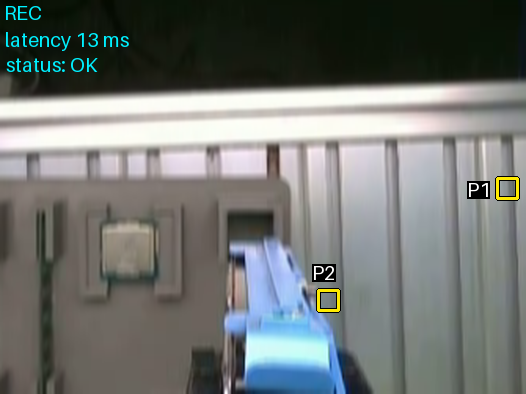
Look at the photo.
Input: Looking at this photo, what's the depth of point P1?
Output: Maybe 43.0 centimeters.
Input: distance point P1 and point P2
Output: Best guess: 14.5 centimeters.
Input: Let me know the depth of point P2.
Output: About 41.8 centimeters.
